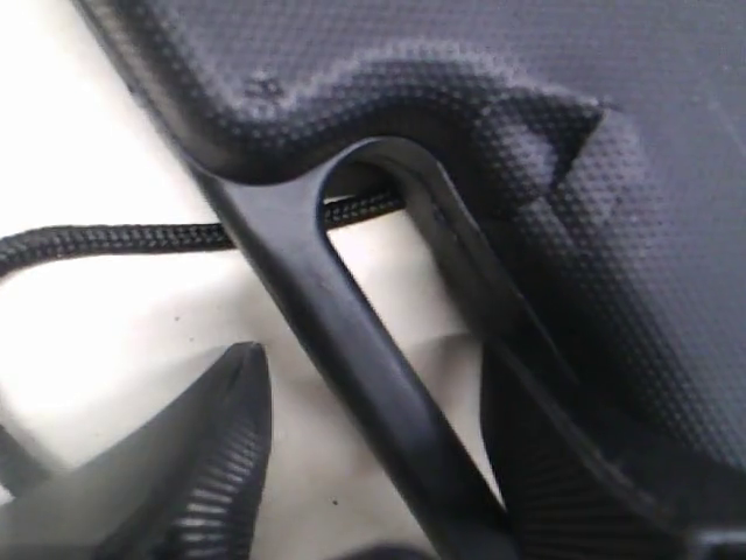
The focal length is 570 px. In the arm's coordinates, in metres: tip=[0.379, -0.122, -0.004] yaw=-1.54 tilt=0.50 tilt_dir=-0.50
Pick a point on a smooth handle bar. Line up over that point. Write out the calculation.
Smooth handle bar: pixel (349, 350)
Spot straight below the gripper: (378, 406)
Error right in the image ≈ -0.013 m
Error up in the image ≈ 0.014 m
Image right, in the arm's axes = (cos(yaw), sin(yaw)) = (cos(-1.54), sin(-1.54)) = (0.031, -1.000)
Image up, in the arm's axes = (-sin(yaw), cos(yaw)) = (1.000, 0.031)
Move = error right · image right + error up · image up = -0.013 · (0.031, -1.000) + 0.014 · (1.000, 0.031) = (0.014, 0.013) m
New position = tip + move = (0.379, -0.122) + (0.014, 0.013) = (0.393, -0.109) m
Distance to move = √(0.014² + 0.013²) = 0.019 m
Lined up to begin with (within 0.02 m)? 0.019 < 0.02, so yes
